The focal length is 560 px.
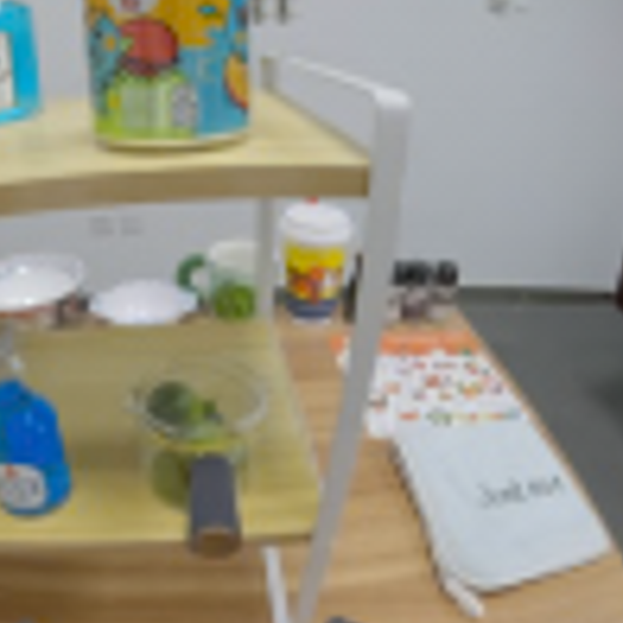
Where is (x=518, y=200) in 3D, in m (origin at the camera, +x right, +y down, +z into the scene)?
(0.961, -0.508, 2.373)

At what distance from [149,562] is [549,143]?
8.024 feet

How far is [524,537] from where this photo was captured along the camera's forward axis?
43.2cm

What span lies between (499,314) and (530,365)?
1.321 feet

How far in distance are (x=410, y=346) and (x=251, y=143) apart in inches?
21.76

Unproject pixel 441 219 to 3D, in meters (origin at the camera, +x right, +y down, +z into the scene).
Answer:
(0.573, -0.396, 2.335)

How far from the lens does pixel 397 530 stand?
0.451 metres

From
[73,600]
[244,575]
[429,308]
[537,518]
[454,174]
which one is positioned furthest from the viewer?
[454,174]

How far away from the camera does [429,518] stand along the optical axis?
1.449ft

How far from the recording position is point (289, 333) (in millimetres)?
709

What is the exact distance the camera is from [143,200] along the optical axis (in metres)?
0.157

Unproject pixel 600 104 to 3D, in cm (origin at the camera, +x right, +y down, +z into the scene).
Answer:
(144.2, -98.4, 222.2)

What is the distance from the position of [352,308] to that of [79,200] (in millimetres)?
591

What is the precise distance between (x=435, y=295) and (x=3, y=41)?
629 mm

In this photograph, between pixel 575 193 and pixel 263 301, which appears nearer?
pixel 263 301

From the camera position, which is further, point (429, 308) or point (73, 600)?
point (429, 308)

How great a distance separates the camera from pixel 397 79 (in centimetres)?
198.8

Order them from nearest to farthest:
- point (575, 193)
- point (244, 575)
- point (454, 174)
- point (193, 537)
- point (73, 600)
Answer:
point (193, 537) → point (73, 600) → point (244, 575) → point (454, 174) → point (575, 193)

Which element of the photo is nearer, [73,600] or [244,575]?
[73,600]

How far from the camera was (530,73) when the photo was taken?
2.088 m

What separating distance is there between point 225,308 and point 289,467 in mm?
400

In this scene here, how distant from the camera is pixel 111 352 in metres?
0.363

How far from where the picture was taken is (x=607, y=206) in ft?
8.201
